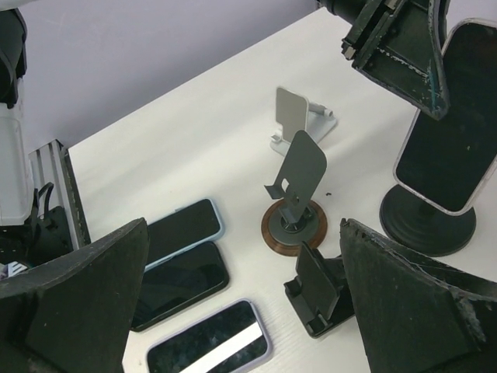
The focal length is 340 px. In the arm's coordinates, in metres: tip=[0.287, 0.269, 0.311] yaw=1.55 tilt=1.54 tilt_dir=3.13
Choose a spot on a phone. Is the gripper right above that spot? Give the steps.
Phone: pixel (474, 116)
Spot straight below the gripper: (305, 356)
Error right in the picture ≈ 0.167 m
Error up in the picture ≈ 0.129 m
Picture right, in the arm's axes = (cos(yaw), sin(yaw)) = (cos(1.55), sin(1.55)) = (0.021, 1.000)
Picture up, in the arm's axes = (-sin(yaw), cos(yaw)) = (-1.000, 0.021)
Move = error right * picture right + error up * picture up = 0.167 * (0.021, 1.000) + 0.129 * (-1.000, 0.021) = (-0.125, 0.170) m
New position = tip + move = (0.287, 0.269) + (-0.125, 0.170) = (0.162, 0.439) m
Distance to move = sqrt((-0.125)^2 + 0.170^2) = 0.211 m
Lined up (within 0.02 m)? 0.211 >= 0.02, so no
